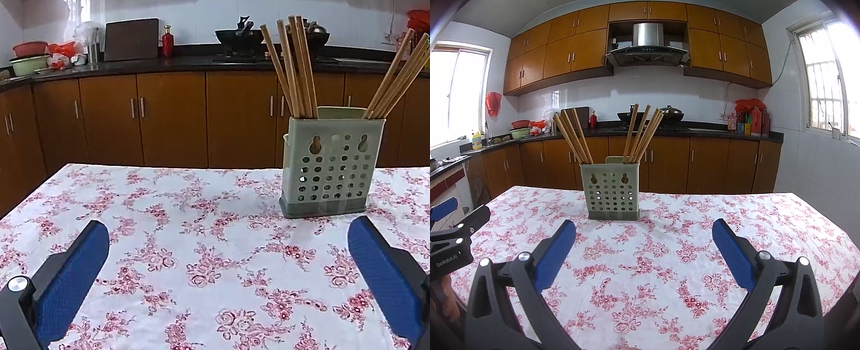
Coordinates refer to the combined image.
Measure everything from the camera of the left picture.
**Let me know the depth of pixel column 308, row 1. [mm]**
1690 millimeters, roughly.

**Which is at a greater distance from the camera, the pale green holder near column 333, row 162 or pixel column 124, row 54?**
The farther one is pixel column 124, row 54.

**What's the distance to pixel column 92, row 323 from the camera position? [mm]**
228 millimeters, roughly.

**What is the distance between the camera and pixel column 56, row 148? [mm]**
Pixel column 56, row 148 sits about 1684 millimeters away.

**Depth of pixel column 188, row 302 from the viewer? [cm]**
Its depth is about 26 centimeters.

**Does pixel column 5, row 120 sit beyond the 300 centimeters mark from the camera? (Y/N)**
N

